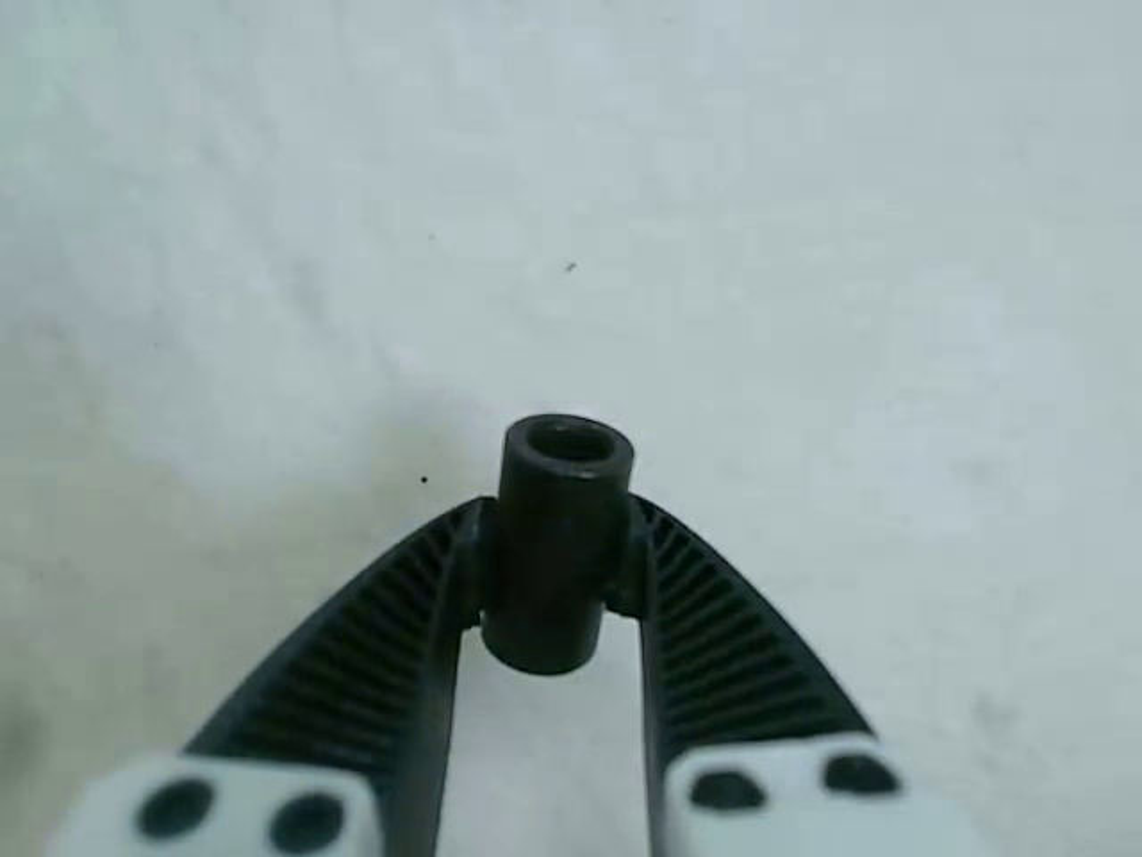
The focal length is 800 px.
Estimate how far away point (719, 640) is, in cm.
9.9
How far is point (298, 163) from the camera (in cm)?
16.0
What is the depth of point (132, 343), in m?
0.159
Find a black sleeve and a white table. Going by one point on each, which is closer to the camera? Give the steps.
Black sleeve: pixel (559, 545), depth ~ 11.7 cm
White table: pixel (803, 216), depth ~ 16.1 cm
Comparison: 11.7 < 16.1
Answer: black sleeve
